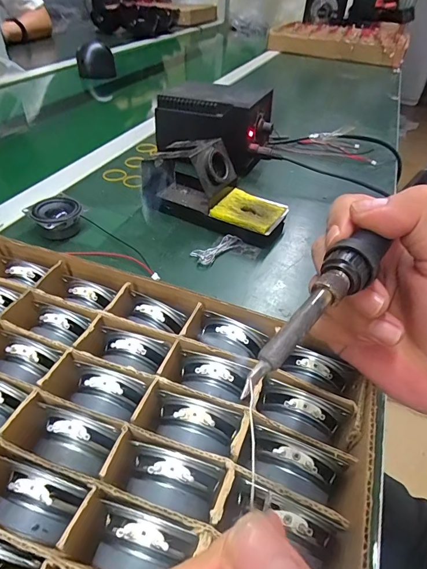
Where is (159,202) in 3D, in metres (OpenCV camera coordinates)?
(-0.062, -0.095, 0.421)

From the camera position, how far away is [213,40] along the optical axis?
173.6cm

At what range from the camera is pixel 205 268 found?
35.9cm

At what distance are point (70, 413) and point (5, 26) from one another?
1326 millimetres

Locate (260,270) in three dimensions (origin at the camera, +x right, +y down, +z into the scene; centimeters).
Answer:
(4.7, -1.4, 36.6)

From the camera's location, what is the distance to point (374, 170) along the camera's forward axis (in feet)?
1.89

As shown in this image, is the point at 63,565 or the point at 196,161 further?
the point at 196,161

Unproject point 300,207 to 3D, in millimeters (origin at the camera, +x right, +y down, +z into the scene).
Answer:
(112, -99, 469)

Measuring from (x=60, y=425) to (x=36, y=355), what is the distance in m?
0.05

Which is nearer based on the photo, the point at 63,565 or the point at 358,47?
the point at 63,565

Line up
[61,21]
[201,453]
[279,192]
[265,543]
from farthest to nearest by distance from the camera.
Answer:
[61,21], [279,192], [201,453], [265,543]

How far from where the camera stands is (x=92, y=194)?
45.6 centimetres

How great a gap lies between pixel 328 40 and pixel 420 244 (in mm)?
1304

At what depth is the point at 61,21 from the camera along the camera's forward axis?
7.532ft

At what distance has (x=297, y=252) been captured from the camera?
1.273ft

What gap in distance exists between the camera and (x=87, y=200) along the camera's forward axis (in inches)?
17.40

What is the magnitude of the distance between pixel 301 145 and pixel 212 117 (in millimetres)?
198

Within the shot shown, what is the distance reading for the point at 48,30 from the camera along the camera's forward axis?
120.0cm

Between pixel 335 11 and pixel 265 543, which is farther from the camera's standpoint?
pixel 335 11

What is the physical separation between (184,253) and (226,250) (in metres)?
0.04

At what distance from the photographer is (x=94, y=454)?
183mm

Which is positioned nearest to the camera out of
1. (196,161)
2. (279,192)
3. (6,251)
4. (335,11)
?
(6,251)

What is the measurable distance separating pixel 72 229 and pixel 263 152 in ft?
0.89
